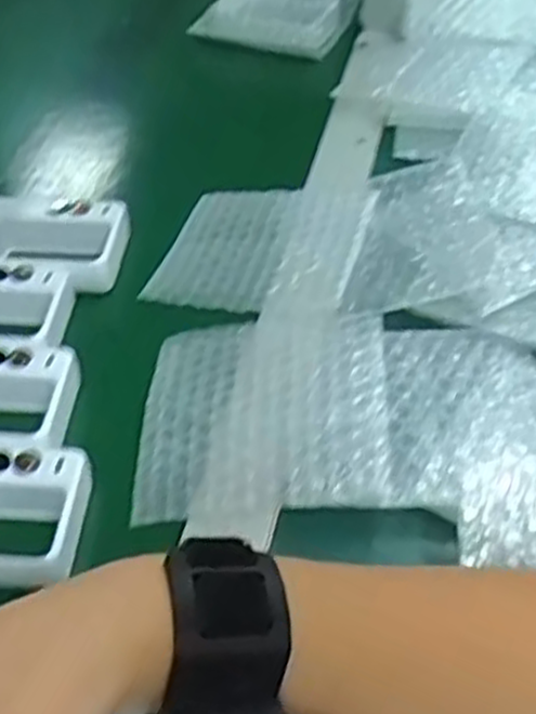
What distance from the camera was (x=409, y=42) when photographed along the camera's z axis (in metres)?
0.673

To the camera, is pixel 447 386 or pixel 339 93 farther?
pixel 339 93

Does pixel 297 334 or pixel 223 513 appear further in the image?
pixel 297 334

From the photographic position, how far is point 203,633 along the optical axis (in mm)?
237

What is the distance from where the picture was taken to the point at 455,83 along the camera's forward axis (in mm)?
621

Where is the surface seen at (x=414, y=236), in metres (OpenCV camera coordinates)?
(0.087, -0.072, 0.511)

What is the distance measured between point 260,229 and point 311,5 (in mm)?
287

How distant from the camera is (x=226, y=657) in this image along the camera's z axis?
9.49 inches

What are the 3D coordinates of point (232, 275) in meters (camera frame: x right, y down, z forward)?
(-0.021, -0.049, 0.505)

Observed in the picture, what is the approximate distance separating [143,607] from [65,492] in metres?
0.161

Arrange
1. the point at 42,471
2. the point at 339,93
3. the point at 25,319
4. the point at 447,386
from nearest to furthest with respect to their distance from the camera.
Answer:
the point at 42,471 → the point at 447,386 → the point at 25,319 → the point at 339,93

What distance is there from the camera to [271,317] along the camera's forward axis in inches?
19.04

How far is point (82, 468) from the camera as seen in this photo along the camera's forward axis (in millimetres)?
400

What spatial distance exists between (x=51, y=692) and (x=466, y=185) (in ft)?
1.336

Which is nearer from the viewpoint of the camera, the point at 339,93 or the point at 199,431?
the point at 199,431

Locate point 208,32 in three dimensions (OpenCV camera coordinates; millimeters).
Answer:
(-51, -278, 729)

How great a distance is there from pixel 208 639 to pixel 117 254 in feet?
1.063

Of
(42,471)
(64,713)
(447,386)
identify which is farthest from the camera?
(447,386)

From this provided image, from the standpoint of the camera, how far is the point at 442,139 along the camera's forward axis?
0.603 m

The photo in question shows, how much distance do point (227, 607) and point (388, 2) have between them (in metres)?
0.815

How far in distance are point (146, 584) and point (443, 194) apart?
14.26 inches

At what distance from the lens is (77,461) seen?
0.401m

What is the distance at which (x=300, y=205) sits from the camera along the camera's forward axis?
54.1 cm
